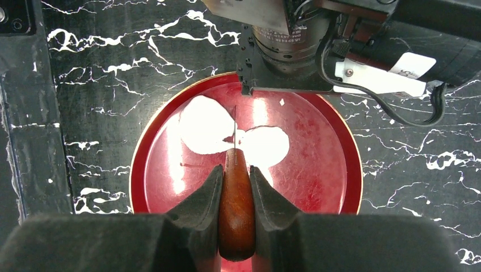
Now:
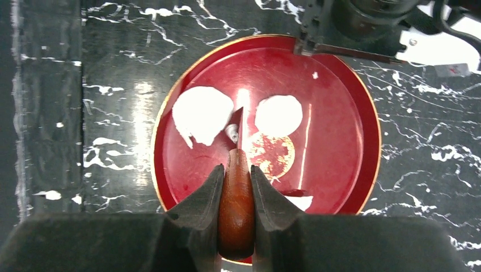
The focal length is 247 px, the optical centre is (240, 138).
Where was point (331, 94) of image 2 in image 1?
[301, 118]
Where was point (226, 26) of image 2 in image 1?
[183, 70]
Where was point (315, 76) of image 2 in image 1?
[281, 103]
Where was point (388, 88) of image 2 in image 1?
[364, 102]
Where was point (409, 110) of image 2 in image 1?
[391, 121]
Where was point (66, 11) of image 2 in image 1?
[41, 81]
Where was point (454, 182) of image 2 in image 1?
[459, 191]
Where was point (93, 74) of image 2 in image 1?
[71, 133]
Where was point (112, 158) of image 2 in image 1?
[99, 205]
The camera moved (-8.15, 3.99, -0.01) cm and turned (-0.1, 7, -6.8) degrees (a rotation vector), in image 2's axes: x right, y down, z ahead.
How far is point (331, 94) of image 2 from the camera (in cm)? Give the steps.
Match in image 1: (301, 118)
Lens distortion: small
With the camera's turn undone = (301, 118) rotated by (0.1, -7, 6.8) degrees = (272, 123)
Shift in x = 272 - 331 = -59 px
Pixels from centre = 272 - 240 = 32 px
Depth = (focal length · move right - pixels from centre · move ahead) / shift = (247 · (-8.15) - 32 · (-0.01)) / (-59) = (-2013.05 - (-0.32)) / (-59) = -2012.73 / (-59) = 34.1 cm
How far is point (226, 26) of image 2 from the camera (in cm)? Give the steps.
Match in image 1: (183, 70)
Lens distortion: small
With the camera's turn undone = (183, 70) rotated by (0.1, -7, 6.8) degrees = (159, 59)
Shift in x = 159 - 226 = -67 px
Pixels from centre = 159 - 240 = -81 px
Depth = (focal length · move right - pixels from centre · move ahead) / shift = (247 · (-8.15) - (-81) · (-0.01)) / (-67) = (-2013.05 - 0.81) / (-67) = -2013.86 / (-67) = 30.1 cm
